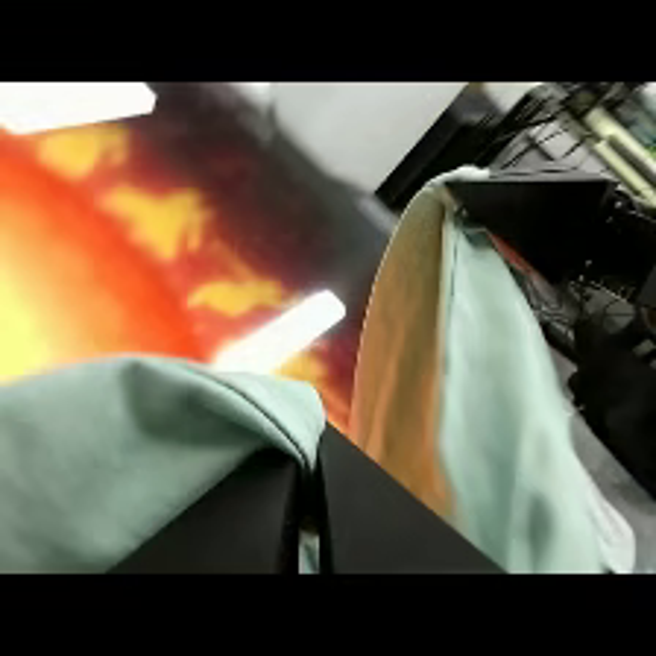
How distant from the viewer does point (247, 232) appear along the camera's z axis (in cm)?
89.0

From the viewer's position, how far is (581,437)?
3.575ft

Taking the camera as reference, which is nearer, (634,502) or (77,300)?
(77,300)

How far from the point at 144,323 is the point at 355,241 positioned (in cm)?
42.7

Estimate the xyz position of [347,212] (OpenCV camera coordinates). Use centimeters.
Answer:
(6.3, -19.2, 106.6)

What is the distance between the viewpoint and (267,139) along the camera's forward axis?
105.3 centimetres

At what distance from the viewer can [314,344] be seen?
84.0 cm

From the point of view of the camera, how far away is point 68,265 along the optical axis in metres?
0.69

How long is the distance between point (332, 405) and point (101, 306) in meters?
0.28

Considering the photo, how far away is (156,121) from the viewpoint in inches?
35.90

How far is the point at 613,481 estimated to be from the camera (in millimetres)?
1068

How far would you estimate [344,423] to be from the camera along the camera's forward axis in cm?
78.8

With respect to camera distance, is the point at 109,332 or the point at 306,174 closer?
the point at 109,332

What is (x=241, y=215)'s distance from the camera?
90.5 cm

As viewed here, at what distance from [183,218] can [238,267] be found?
0.09 meters

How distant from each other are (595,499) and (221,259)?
0.59 m

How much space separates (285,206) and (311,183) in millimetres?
99

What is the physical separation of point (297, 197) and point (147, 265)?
323 millimetres

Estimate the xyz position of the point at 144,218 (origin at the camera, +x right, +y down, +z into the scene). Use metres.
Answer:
(-0.181, -0.136, 0.792)

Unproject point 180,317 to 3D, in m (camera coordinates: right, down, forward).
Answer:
(-0.131, -0.022, 0.734)

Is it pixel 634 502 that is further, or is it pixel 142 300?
pixel 634 502
